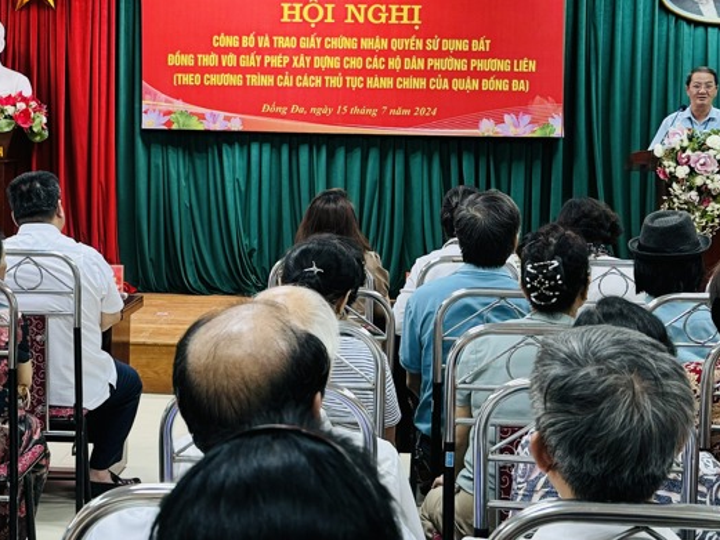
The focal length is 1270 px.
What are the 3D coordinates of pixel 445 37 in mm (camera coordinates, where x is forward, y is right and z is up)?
(7500, 499, 1359)

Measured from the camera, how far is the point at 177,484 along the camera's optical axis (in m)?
0.93

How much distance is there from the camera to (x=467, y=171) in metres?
7.64

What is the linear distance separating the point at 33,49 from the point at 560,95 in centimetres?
315

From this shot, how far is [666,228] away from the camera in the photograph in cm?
350

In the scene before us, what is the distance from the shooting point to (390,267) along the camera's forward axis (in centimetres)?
774

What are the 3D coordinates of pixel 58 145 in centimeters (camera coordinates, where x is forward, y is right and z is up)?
(765, -184, 76)

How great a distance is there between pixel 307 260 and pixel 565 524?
1.65 metres

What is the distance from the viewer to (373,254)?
4623mm

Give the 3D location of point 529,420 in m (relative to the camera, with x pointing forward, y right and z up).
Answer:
(2.62, 0.35, -0.31)

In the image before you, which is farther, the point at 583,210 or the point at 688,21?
the point at 688,21

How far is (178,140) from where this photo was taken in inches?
302

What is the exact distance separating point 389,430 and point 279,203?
4562 millimetres

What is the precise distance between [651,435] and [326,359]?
43 centimetres

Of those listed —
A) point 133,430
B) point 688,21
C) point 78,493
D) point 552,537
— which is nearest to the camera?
point 552,537

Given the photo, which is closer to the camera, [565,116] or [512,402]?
[512,402]

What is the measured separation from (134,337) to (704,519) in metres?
5.00

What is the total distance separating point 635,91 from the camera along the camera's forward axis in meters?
7.54

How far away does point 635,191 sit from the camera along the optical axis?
761cm

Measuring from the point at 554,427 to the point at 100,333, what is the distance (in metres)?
2.74

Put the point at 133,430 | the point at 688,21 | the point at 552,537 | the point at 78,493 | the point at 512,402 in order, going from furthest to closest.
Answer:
the point at 688,21 > the point at 133,430 > the point at 78,493 > the point at 512,402 > the point at 552,537

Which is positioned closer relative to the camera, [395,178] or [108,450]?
[108,450]

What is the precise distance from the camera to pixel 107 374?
4186 millimetres
